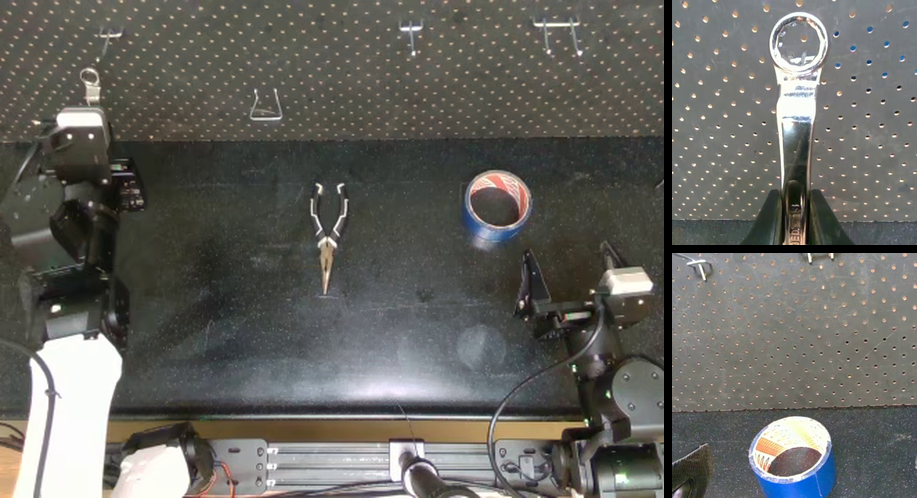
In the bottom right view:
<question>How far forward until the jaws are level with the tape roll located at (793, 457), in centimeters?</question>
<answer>Approx. 13.0 centimeters.</answer>
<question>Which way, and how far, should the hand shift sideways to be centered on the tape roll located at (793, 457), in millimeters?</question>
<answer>30 millimeters left or so.</answer>
